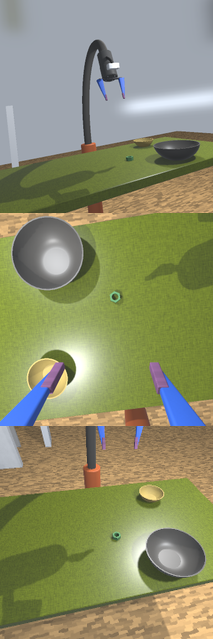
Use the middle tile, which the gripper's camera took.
> How far off is the nut @ (116, 293) from the hand's fingertips?
The gap between the jaw tips and the nut @ (116, 293) is about 26.1 centimetres.
> Operator question: is the bowl @ (41, 371) to the gripper's left in this view?
yes
> How far to go forward till I'm level with the bowl @ (41, 371)?
Along where the gripper points, the separation between its tips and the bowl @ (41, 371) is 19.8 centimetres.
